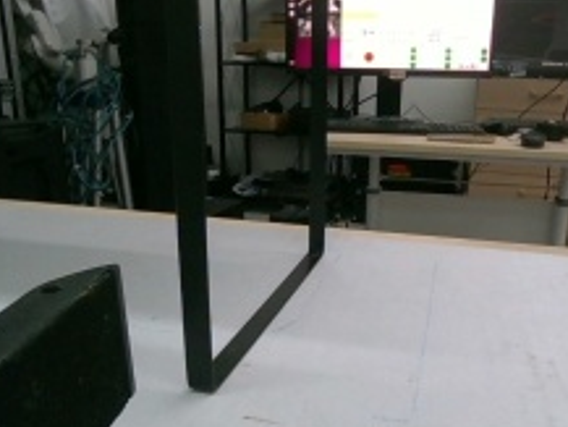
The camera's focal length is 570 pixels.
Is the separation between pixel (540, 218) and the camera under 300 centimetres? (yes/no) Yes.
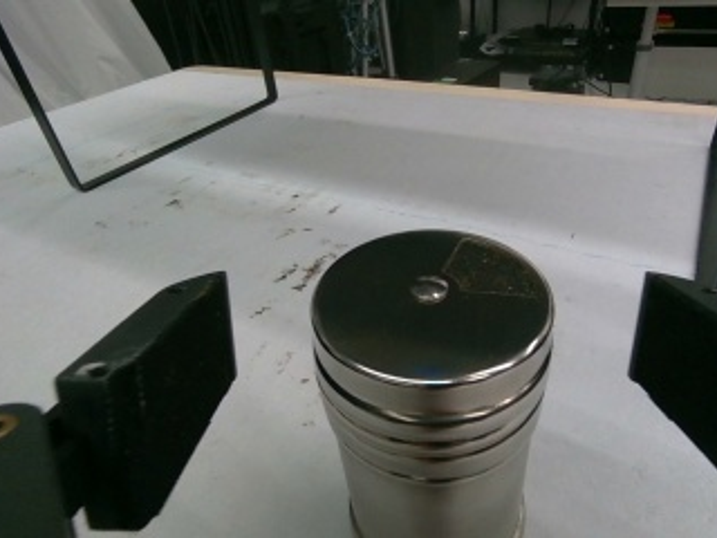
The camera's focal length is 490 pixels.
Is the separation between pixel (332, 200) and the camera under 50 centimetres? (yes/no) Yes.
